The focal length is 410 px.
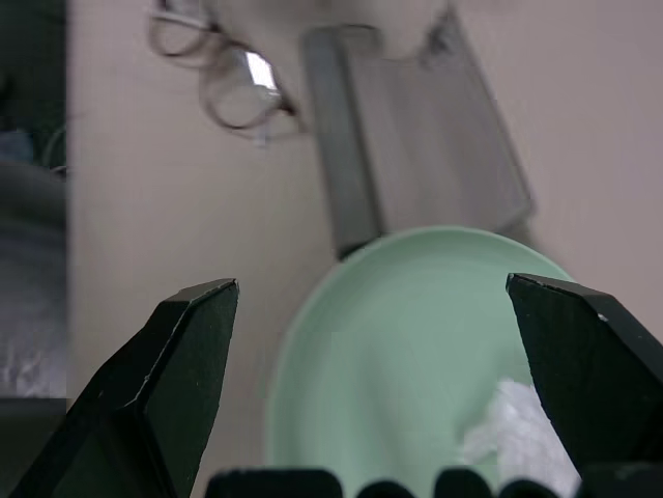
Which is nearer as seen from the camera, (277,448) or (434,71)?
(277,448)

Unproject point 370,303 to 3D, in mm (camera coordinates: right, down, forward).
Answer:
(23, 28, 208)

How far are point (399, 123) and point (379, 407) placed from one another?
0.166 meters

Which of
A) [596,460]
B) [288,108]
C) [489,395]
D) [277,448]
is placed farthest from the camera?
[288,108]

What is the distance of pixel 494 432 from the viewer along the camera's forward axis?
0.206m

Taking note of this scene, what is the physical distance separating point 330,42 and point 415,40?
6.2 centimetres

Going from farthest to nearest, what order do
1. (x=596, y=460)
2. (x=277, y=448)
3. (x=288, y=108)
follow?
(x=288, y=108), (x=277, y=448), (x=596, y=460)

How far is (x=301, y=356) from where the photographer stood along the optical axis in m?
0.193

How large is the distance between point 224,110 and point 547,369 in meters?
0.221

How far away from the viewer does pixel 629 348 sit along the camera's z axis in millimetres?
64

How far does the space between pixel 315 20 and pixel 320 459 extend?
27.0 cm

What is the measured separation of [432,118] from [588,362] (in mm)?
216

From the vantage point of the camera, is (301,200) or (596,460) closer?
(596,460)

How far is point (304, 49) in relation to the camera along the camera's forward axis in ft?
0.879

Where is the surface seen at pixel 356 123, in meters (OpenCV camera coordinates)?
(0.019, -0.075, 0.247)

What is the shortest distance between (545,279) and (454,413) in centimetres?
13.6

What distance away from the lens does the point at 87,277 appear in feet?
0.658

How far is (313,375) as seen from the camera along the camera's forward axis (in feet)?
0.633

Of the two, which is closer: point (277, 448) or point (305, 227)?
point (277, 448)

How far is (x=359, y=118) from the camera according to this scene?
24.9cm

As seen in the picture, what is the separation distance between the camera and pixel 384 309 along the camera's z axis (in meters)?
0.208

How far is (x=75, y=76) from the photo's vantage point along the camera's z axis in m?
0.238

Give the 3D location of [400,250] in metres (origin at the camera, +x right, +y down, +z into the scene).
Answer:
(0.039, 0.001, 0.216)
